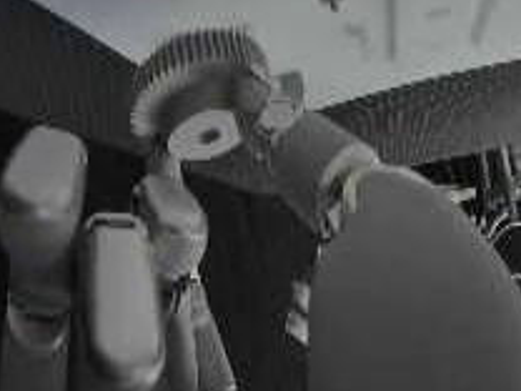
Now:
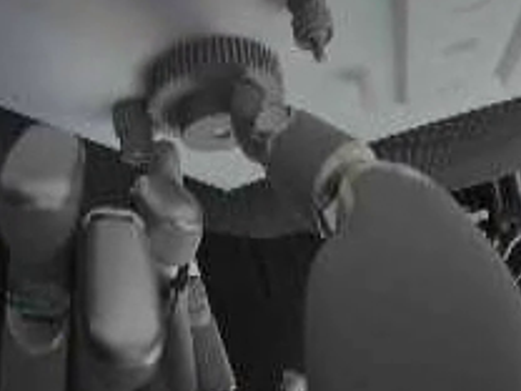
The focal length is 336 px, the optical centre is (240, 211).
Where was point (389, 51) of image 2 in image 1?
[383, 14]
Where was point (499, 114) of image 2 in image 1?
[478, 80]
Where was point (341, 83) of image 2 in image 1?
[346, 37]
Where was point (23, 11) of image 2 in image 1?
out of view
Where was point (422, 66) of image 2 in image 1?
[408, 27]
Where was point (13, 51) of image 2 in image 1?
out of view
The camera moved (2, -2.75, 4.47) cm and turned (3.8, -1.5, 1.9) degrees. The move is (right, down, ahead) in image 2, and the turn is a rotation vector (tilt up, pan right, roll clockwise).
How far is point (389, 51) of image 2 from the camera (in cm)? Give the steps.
Match in image 1: (383, 14)
Lens distortion: too large to triangulate
Depth ≈ 13.9 cm
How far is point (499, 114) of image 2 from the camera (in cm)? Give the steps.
Match in image 1: (478, 80)
Lens distortion: too large to triangulate
Depth ≈ 23.1 cm
